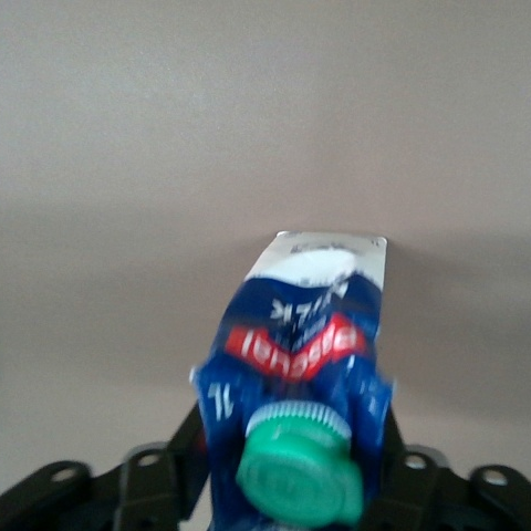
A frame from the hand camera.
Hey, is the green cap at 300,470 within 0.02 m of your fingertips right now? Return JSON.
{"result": false}
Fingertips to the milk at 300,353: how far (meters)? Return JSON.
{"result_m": 0.051}
